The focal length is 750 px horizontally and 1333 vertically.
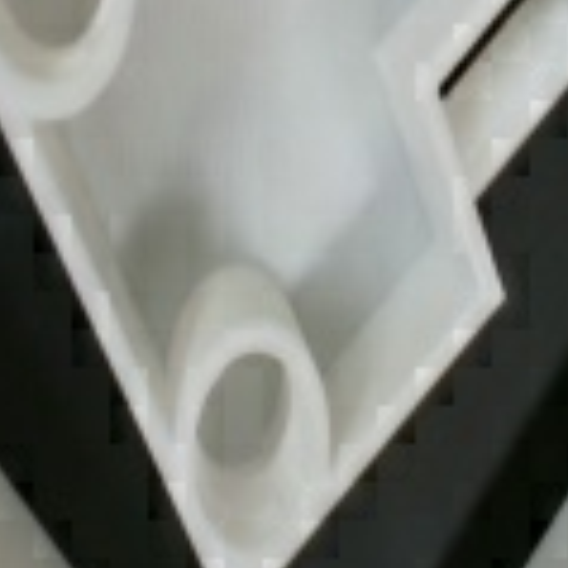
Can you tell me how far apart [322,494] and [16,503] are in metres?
0.07

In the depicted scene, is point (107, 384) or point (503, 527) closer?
point (107, 384)

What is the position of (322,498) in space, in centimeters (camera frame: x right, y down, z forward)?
(0.8, 2.6, 16.3)

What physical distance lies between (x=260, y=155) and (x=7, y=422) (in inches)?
2.70

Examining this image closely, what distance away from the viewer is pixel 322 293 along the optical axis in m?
0.18

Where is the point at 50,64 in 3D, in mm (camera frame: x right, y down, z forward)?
(-45, -24, 144)

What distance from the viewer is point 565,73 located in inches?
6.67

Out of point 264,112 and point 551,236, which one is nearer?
point 264,112

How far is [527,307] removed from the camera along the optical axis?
0.20 meters

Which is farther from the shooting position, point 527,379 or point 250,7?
point 527,379

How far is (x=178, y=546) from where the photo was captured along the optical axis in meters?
0.19

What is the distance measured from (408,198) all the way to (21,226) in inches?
3.58

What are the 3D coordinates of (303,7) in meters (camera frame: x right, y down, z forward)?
(0.004, -0.036, 0.172)

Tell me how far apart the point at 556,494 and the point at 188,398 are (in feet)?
0.37

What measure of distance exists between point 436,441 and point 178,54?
88 millimetres

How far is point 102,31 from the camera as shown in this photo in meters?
0.14

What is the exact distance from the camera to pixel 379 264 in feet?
0.61

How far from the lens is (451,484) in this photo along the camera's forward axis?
0.20m

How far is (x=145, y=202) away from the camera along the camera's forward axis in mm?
171

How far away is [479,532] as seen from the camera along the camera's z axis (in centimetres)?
20.7

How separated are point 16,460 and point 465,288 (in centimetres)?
10.6
